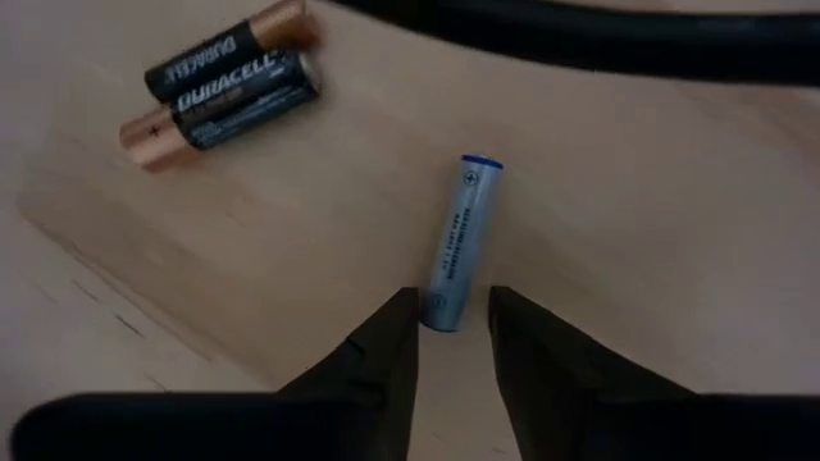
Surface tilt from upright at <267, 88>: 67 deg
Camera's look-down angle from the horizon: 79 deg
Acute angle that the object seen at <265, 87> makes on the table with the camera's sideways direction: 22 deg
